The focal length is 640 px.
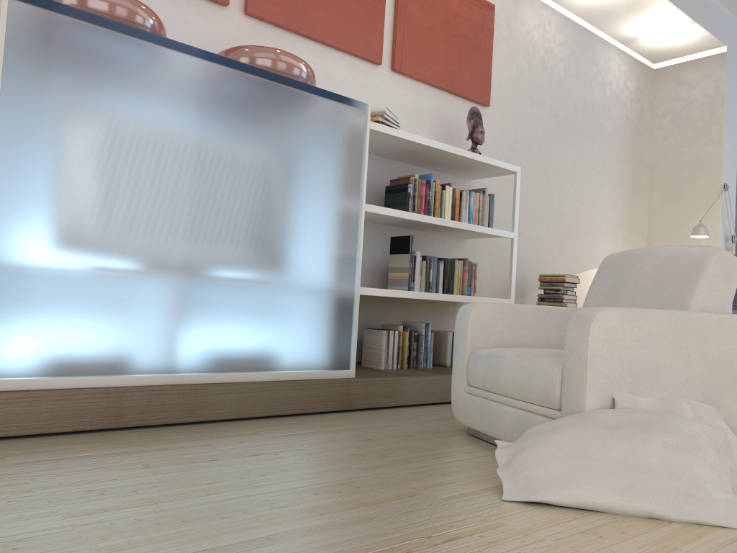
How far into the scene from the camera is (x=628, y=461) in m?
1.83

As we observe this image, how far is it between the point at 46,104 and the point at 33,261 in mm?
560

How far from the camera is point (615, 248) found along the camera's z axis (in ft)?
20.3

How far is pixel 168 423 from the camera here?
8.36 ft

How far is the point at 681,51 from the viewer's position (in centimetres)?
636

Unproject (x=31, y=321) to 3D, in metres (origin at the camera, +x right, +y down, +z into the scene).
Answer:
(-1.19, 0.16, 2.25)

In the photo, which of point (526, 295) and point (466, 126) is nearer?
point (466, 126)

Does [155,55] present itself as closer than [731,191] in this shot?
Yes

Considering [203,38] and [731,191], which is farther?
[731,191]

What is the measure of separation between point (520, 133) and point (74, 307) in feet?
12.8

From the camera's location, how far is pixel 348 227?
3.18 meters

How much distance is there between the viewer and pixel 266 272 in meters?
2.87

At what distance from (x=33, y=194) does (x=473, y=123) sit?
3.01 metres

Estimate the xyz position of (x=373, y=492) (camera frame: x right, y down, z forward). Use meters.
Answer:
(0.01, 0.62, 1.82)

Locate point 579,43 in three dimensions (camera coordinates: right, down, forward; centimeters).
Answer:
(191, -211, 578)

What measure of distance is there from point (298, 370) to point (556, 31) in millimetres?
4115

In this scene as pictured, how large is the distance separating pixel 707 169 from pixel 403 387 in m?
4.51

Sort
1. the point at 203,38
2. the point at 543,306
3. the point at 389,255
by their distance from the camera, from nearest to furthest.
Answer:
the point at 543,306, the point at 203,38, the point at 389,255

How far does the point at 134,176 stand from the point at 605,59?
5065 millimetres

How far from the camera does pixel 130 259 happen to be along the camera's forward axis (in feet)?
8.13

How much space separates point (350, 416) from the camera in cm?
303

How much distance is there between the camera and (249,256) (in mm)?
2817

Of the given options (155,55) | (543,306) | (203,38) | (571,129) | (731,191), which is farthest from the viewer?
(731,191)
